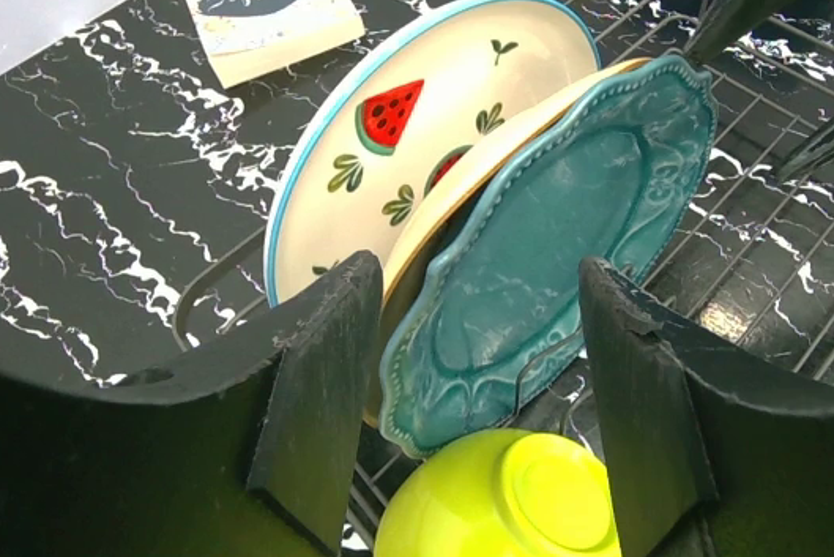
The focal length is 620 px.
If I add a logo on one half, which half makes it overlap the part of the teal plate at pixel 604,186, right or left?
Right.
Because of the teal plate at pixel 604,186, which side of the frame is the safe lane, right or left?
Left.
